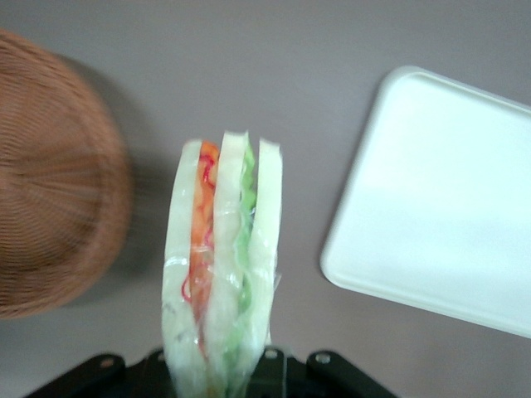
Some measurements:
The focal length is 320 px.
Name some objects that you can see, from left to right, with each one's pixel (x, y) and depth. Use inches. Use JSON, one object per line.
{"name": "brown wicker basket", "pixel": [66, 191], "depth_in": 14.0}
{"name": "white plastic tray", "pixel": [434, 213], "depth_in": 15.6}

